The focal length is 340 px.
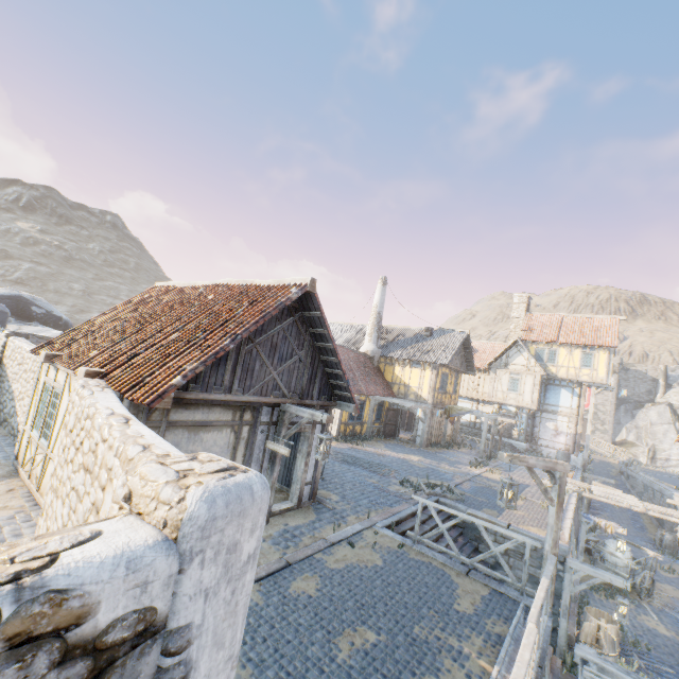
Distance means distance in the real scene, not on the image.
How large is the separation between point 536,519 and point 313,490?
28.9 feet

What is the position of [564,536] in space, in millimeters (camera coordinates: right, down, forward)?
(7585, 6621, 11422)

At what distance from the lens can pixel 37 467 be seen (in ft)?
26.2

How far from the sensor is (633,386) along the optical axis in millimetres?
55844

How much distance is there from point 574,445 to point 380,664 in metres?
30.5

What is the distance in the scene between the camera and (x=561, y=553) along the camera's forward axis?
1050 centimetres

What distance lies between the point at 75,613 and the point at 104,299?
263ft

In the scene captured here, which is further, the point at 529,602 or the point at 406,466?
the point at 406,466

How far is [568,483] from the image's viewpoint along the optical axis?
19125mm

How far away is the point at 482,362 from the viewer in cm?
3381

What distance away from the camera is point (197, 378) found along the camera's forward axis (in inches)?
261

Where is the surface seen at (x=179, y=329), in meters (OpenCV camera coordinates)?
(-3.68, -0.23, 7.82)

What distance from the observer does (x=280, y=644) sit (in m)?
4.91

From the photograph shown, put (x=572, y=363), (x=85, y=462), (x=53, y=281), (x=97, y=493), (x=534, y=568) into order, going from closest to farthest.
(x=97, y=493) < (x=85, y=462) < (x=534, y=568) < (x=572, y=363) < (x=53, y=281)

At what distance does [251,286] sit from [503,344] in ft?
105

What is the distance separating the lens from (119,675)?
59.9 inches

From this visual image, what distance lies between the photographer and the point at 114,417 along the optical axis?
429 cm

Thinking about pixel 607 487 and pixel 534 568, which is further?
pixel 607 487

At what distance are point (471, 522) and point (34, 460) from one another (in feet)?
43.4

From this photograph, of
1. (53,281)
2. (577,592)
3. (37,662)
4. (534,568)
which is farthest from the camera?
(53,281)

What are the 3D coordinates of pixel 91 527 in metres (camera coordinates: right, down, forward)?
(-1.23, 0.93, 1.68)

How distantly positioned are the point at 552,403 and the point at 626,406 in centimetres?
3942

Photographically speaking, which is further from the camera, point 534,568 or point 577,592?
point 577,592
